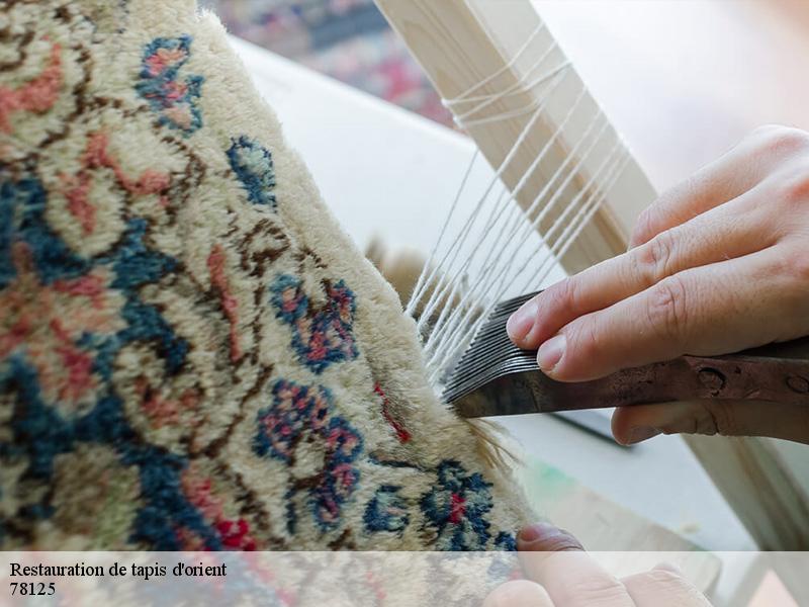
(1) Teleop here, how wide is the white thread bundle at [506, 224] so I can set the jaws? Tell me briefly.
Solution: Approximately 3.9 centimeters.
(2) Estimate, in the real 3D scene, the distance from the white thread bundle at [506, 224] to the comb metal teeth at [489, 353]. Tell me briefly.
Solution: Around 6.6 centimeters, point to point.
